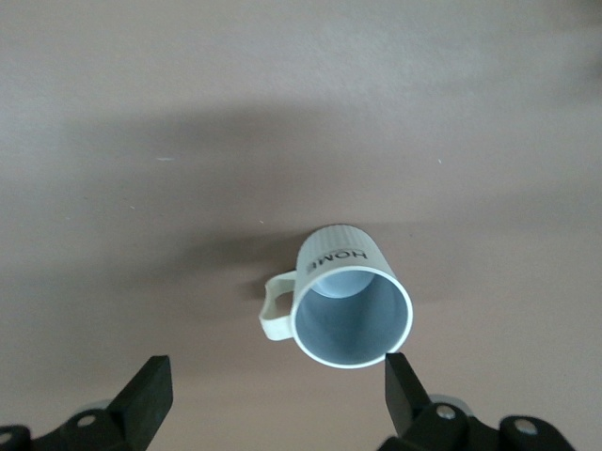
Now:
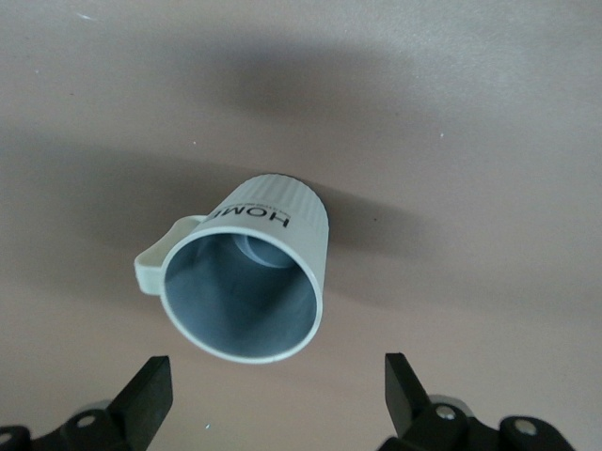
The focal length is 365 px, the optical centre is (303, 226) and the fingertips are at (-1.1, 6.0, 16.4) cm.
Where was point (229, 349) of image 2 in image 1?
[350, 361]
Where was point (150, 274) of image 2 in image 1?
[277, 324]
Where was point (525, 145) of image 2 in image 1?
[500, 150]
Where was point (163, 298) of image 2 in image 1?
[296, 338]
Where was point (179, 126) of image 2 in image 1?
[247, 213]
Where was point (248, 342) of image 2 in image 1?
[361, 352]
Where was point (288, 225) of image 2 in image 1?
[366, 256]
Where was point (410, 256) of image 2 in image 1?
[449, 255]
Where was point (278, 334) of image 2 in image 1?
[380, 338]
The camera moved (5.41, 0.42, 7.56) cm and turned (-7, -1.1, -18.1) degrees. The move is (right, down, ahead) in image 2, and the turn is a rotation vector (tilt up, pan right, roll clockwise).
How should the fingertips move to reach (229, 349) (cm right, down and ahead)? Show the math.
In image 1: (350, 361)
Lens distortion: small
Corrected for the turn = (350, 361) rotated by (7, 1.1, 18.1) degrees = (319, 322)
Parallax in x = 319 - 229 = 90 px
Pixels from centre = 319 - 303 = 16 px
Depth = (focal length * move right - pixels from centre * move ahead) / parallax = (365 * 5.41 - 16 * 7.56) / 90 = (1974.65 - 120.96) / 90 = 1853.69 / 90 = 20.6 cm
Right of the camera = (x - centre x) * depth / focal length = (229 - 303) * 20.6 / 365 = -4.2 cm
Down from the camera = (y - centre y) * depth / focal length = (349 - 226) * 20.6 / 365 = 6.9 cm
Offset = (right, down, depth) - fingertips = (-4.2, 6.9, 20.6) - (-1.1, 6.0, 16.4) = (-3.1, 0.9, 4.2) cm
Between the fingers? no
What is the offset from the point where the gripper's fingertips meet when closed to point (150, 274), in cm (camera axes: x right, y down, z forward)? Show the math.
In image 1: (277, 324)
Lens distortion: small
Corrected for the turn = (277, 324) rotated by (7, 1.1, 18.1) degrees = (263, 267)
Parallax in x = 263 - 150 = 113 px
Pixels from centre = 263 - 303 = -40 px
Depth = (focal length * move right - pixels from centre * move ahead) / parallax = (365 * 5.41 - (-40) * 7.56) / 113 = (1974.65 - (-302.4)) / 113 = 2277.05 / 113 = 20.2 cm
Right of the camera = (x - centre x) * depth / focal length = (150 - 303) * 20.2 / 365 = -8.5 cm
Down from the camera = (y - centre y) * depth / focal length = (274 - 226) * 20.2 / 365 = 2.7 cm
Offset = (right, down, depth) - fingertips = (-8.5, 2.7, 20.2) - (-1.1, 6.0, 16.4) = (-7.4, -3.3, 3.8) cm
Between the fingers? no
